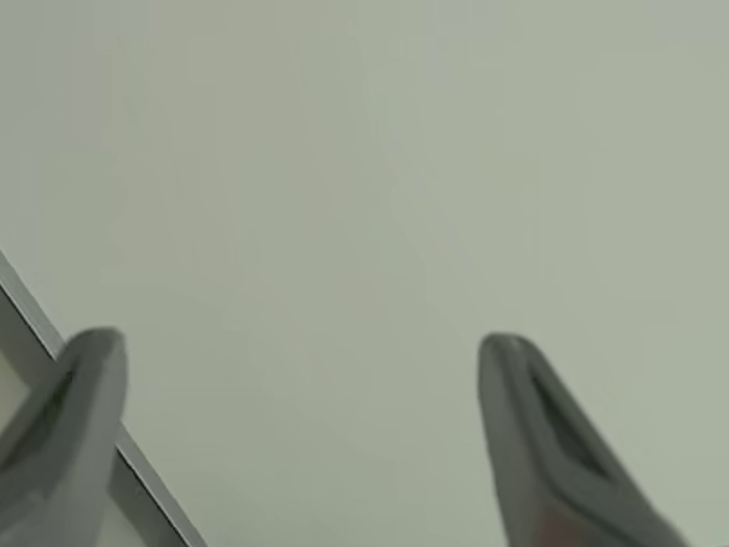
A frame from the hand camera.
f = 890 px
Depth order question: does the surface at [592, 76] come after the surface at [98, 253] going away from the camera? (yes/no)
No

Distance of the surface at [331, 71] from the lens?
582mm

What is the depth value of the surface at [569, 176]?
619mm

From the surface at [284, 426], how far is the surface at [98, 253]?
227mm

Which one is less deep in the scene, the surface at [114, 172] or the surface at [284, 426]?
The surface at [114, 172]

please estimate depth for the surface at [119, 51]
580mm

